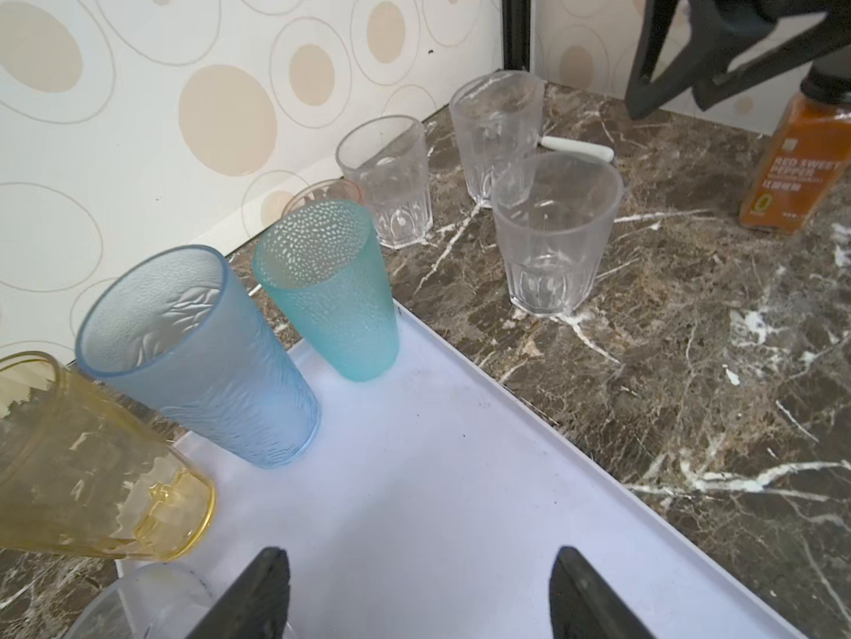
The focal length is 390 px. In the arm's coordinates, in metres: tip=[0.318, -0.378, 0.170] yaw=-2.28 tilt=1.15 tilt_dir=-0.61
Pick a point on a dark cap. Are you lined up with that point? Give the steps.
Dark cap: at (850, 76)
Spot straight below the gripper: (473, 636)
Gap right in the image: about 0.259 m
Gap up in the image: about 0.242 m
Image right, in the arm's axes = (cos(yaw), sin(yaw)) = (cos(-2.28), sin(-2.28)) = (-0.651, -0.759)
Image up, in the arm's axes = (-sin(yaw), cos(yaw)) = (0.759, -0.651)
Move = gap right * image right + gap up * image up = 0.259 * (-0.651, -0.759) + 0.242 * (0.759, -0.651) = (0.015, -0.354) m
New position = tip + move = (0.318, -0.378) + (0.015, -0.354) = (0.333, -0.732) m
Length of the move = sqrt(0.015^2 + (-0.354)^2) = 0.354 m
Lined up (within 0.02 m)? 0.354 >= 0.02, so no
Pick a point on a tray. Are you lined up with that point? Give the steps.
Tray: at (428, 507)
Spot straight below the gripper: (473, 636)
Gap right in the image: about -0.023 m
Gap up in the image: about 0.065 m
Image right, in the arm's axes = (cos(yaw), sin(yaw)) = (cos(-2.28), sin(-2.28)) = (-0.651, -0.759)
Image up, in the arm's axes = (-sin(yaw), cos(yaw)) = (0.759, -0.651)
Move = gap right * image right + gap up * image up = -0.023 * (-0.651, -0.759) + 0.065 * (0.759, -0.651) = (0.064, -0.025) m
New position = tip + move = (0.318, -0.378) + (0.064, -0.025) = (0.382, -0.403) m
Length of the move = sqrt(0.064^2 + (-0.025)^2) = 0.069 m
Lined up (within 0.02 m)? 0.069 >= 0.02, so no
